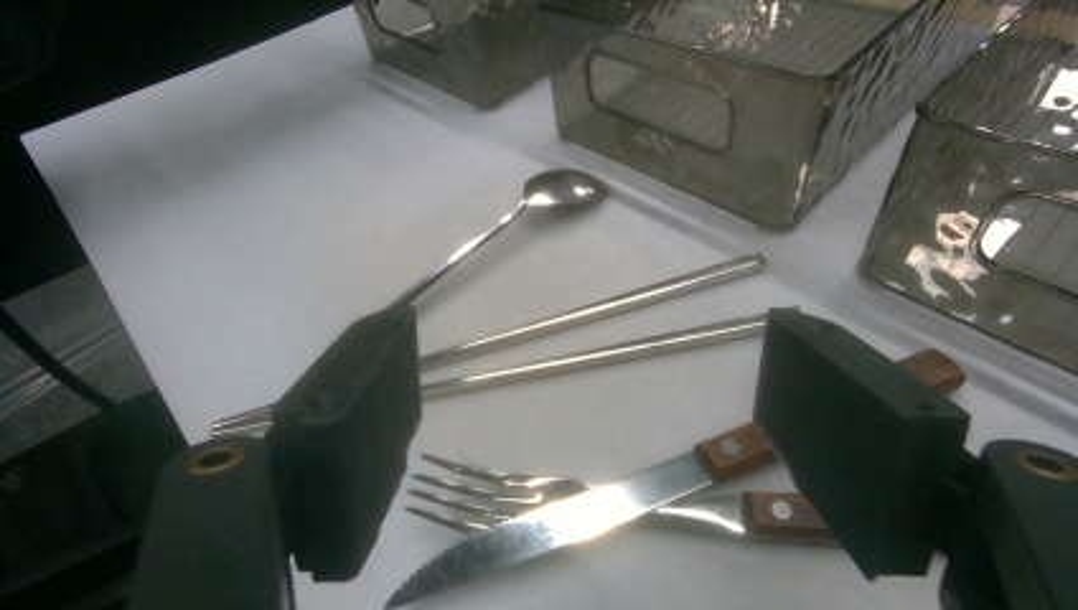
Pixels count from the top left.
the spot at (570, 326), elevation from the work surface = 0.0 centimetres
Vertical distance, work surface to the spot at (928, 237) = 3.4 centimetres
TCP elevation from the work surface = 9.3 centimetres
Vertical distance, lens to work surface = 18.4 centimetres
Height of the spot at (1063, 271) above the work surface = 3.9 centimetres
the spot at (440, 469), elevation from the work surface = 0.0 centimetres
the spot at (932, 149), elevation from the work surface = 6.7 centimetres
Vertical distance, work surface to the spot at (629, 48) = 6.9 centimetres
